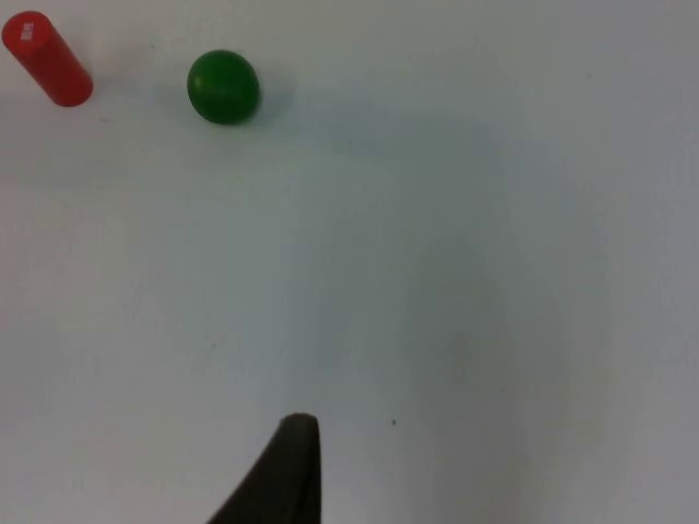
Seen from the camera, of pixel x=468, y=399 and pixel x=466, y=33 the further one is pixel x=466, y=33.
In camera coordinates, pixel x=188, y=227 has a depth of 413 millimetres.
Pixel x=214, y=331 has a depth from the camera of 391 millimetres.
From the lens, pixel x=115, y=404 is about 378 millimetres away.
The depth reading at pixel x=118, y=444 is 371 millimetres.
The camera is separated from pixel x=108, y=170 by 427 millimetres.
